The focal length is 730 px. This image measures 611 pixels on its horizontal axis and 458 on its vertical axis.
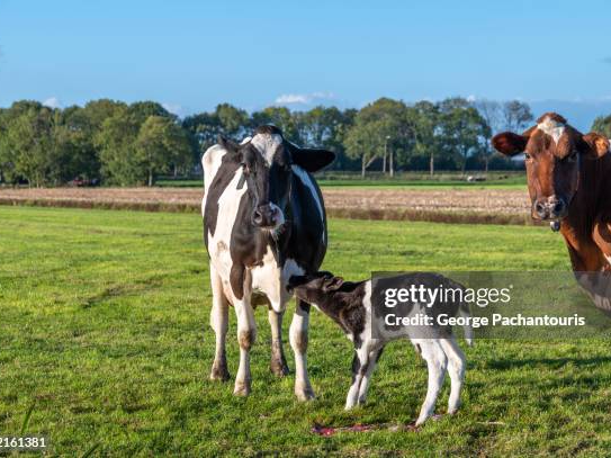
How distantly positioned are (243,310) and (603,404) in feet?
12.8

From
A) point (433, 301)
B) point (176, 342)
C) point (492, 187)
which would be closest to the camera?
point (433, 301)

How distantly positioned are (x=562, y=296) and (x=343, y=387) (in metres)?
7.43

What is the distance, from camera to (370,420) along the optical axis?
7079mm

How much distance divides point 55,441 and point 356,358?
289 cm

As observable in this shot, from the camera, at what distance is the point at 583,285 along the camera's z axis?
26.2 feet

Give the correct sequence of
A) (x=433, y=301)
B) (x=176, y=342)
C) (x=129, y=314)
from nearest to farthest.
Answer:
(x=433, y=301) → (x=176, y=342) → (x=129, y=314)

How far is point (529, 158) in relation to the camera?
290 inches

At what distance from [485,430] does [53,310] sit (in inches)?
356

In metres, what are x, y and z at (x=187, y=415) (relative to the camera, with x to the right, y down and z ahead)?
(-1.18, 1.86, 7.26)

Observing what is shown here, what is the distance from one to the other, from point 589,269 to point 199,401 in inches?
174

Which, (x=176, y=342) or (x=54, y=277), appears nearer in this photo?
(x=176, y=342)

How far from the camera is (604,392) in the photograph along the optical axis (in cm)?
792

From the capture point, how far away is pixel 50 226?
34.3 metres

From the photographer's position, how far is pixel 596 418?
23.2 feet

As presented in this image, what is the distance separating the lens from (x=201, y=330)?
11704mm

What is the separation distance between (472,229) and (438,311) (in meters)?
25.6

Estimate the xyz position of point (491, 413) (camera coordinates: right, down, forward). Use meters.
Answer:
(1.84, 1.83, 7.22)

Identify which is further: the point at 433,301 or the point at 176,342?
the point at 176,342

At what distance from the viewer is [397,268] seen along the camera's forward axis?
743 inches

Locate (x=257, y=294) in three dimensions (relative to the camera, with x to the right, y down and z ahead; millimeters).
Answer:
(-539, 728, 8136)

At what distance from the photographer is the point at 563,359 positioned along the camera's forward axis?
9505 millimetres

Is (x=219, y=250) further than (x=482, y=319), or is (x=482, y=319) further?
(x=482, y=319)
